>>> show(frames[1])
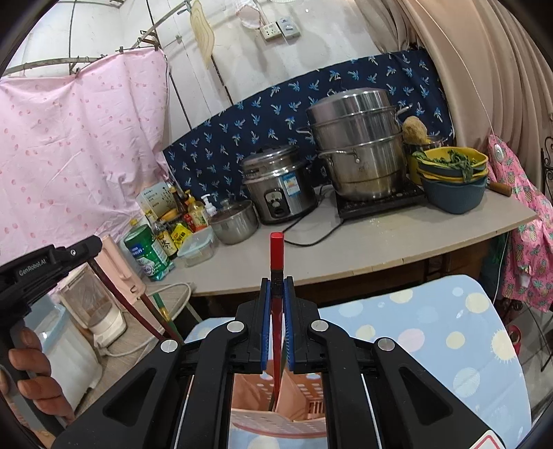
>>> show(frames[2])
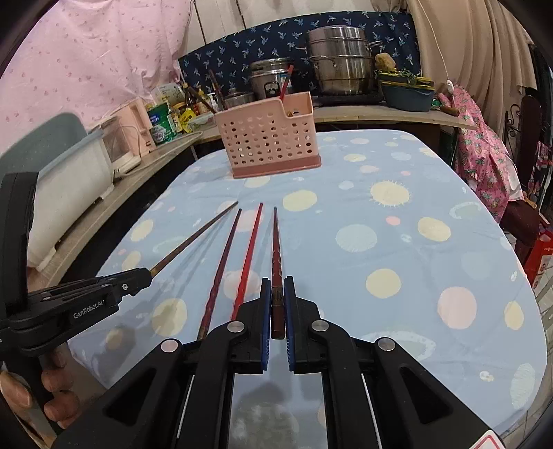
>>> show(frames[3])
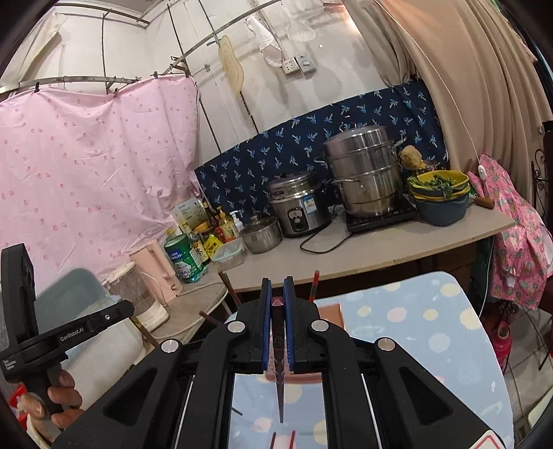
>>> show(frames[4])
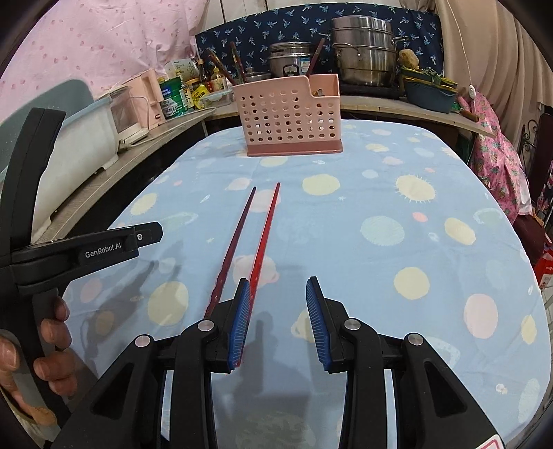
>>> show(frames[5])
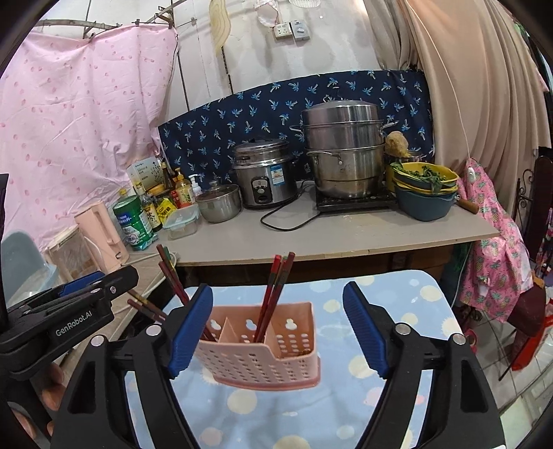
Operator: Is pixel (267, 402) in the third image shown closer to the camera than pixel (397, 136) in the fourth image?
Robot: Yep
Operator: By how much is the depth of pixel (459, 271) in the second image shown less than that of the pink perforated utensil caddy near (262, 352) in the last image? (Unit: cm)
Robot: 5.7 cm
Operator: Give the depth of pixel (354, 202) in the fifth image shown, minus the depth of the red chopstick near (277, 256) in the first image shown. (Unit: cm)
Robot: 56.0 cm
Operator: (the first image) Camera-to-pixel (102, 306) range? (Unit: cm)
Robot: 50.2 cm
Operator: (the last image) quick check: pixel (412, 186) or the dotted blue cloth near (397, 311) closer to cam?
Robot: The dotted blue cloth near (397, 311)
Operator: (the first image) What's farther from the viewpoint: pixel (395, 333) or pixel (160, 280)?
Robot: Pixel (160, 280)
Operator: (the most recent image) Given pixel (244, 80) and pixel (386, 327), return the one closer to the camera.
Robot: Pixel (386, 327)
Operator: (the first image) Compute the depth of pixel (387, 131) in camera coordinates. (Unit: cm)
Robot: 47.6 cm
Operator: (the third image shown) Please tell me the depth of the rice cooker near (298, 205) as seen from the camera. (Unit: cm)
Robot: 87.7 cm
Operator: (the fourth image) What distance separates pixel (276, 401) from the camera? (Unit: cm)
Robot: 11.2 cm
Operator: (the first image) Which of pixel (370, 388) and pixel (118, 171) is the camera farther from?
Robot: Pixel (118, 171)
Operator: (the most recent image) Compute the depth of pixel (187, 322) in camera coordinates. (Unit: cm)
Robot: 8.2 cm
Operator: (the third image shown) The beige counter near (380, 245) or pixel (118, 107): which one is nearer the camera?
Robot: The beige counter near (380, 245)
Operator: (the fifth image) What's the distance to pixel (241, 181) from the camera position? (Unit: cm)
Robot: 81.1 cm
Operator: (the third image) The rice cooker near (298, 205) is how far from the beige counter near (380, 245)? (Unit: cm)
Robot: 37.5 cm
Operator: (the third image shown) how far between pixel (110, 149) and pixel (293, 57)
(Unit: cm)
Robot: 106.2 cm
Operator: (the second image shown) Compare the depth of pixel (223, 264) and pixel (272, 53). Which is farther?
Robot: Pixel (272, 53)
